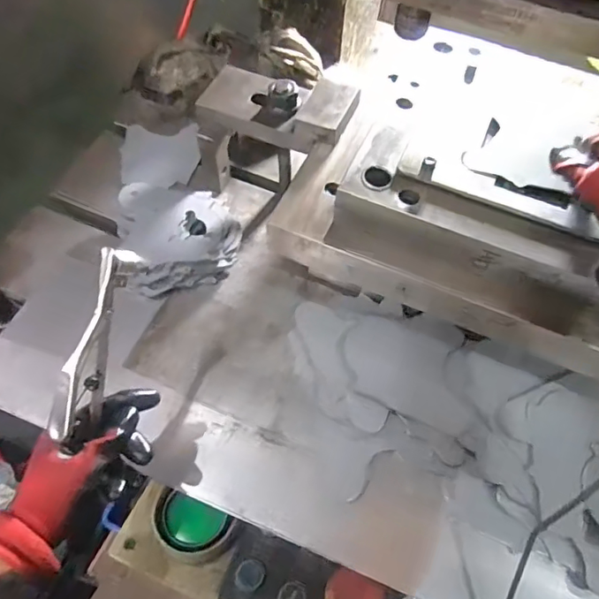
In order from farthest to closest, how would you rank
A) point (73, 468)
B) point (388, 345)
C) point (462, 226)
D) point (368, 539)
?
point (388, 345) → point (368, 539) → point (462, 226) → point (73, 468)

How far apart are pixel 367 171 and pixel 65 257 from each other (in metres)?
0.394

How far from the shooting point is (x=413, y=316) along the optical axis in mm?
621

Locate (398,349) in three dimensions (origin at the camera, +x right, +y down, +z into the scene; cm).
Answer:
(11.2, 5.6, 58.7)

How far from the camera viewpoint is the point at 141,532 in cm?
58.8

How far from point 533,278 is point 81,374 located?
401mm

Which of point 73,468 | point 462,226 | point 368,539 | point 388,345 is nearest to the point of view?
point 73,468

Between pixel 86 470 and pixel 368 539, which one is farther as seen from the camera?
pixel 368 539

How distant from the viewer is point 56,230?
673mm

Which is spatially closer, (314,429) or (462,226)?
(462,226)

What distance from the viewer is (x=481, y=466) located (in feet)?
1.740

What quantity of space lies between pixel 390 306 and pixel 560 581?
1.076ft

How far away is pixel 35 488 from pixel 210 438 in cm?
19.3

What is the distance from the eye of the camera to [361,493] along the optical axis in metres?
0.537

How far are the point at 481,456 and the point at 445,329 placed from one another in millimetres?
145

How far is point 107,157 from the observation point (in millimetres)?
757

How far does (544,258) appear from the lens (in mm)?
466

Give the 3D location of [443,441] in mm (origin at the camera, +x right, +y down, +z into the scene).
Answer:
(151, 148, 544)

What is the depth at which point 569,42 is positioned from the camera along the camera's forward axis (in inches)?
33.26

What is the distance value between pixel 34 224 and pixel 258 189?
31.1cm

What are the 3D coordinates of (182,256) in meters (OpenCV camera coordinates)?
(-0.143, -0.052, 0.635)

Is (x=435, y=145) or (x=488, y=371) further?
(x=488, y=371)

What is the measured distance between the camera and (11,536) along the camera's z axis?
38.7 centimetres
